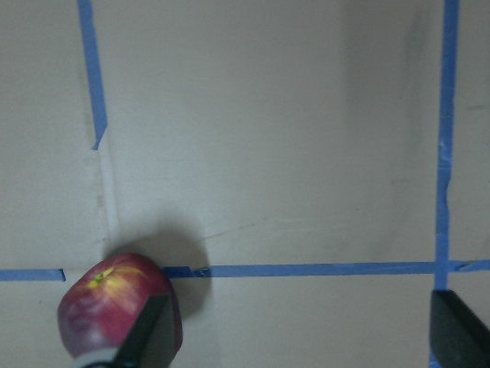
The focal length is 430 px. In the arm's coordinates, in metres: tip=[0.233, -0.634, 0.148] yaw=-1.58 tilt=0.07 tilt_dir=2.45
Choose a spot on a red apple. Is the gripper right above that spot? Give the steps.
Red apple: pixel (99, 308)
Going straight down, the gripper lands at: (293, 193)
Gap right in the picture ~ -0.126 m
Gap up in the picture ~ -0.062 m
Picture right, in the arm's axes = (cos(yaw), sin(yaw)) = (cos(-1.58), sin(-1.58)) = (-0.009, -1.000)
Picture up, in the arm's axes = (-sin(yaw), cos(yaw)) = (1.000, -0.009)
Move = gap right * picture right + gap up * picture up = -0.126 * (-0.009, -1.000) + (-0.062) * (1.000, -0.009) = (-0.061, 0.127) m
Goal = tip + move = (0.233, -0.634) + (-0.061, 0.127) = (0.172, -0.507) m
Distance to move = sqrt((-0.061)**2 + 0.127**2) = 0.141 m
Lined up (within 0.02 m)? 0.141 >= 0.02, so no
